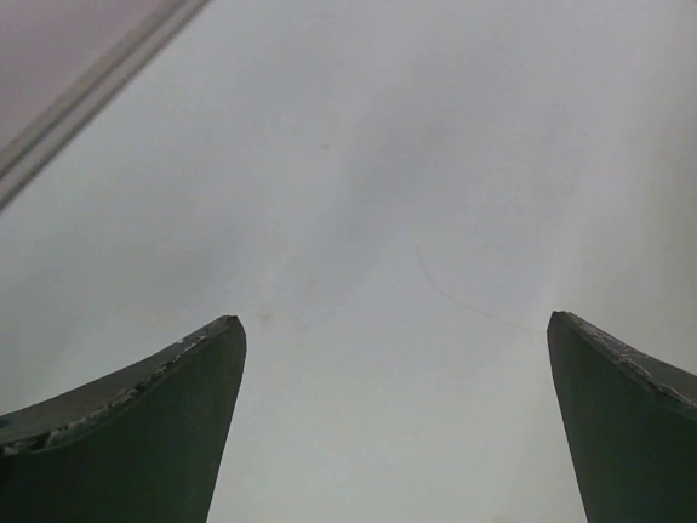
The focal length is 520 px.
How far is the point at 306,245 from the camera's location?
335 mm

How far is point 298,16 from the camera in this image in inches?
16.57

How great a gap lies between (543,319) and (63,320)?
284 mm

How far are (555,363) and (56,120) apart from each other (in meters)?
0.365

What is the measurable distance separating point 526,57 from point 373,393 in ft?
0.996

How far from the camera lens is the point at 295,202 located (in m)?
0.348

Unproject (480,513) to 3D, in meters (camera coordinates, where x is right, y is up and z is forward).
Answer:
(0.072, -0.136, 0.274)

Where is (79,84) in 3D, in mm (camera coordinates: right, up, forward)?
(-189, 125, 387)

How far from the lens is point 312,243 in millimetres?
337

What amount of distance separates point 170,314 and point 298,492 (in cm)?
12.3

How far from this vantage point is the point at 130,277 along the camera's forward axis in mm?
320

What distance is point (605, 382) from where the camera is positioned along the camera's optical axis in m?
0.104

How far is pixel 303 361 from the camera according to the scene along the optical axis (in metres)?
0.305

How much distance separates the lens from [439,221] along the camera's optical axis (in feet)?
1.142

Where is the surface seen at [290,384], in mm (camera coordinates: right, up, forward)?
(-32, -69, 299)

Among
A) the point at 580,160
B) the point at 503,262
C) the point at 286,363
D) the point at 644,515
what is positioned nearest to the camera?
the point at 644,515

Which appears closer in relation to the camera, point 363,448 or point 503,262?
point 363,448

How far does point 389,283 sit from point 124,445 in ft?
0.812

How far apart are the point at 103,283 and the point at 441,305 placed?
0.201 meters

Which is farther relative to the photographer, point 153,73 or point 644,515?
point 153,73

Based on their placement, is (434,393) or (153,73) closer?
(434,393)

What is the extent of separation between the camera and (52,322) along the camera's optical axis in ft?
1.007

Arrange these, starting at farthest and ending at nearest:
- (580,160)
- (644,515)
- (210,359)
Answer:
(580,160) > (210,359) > (644,515)
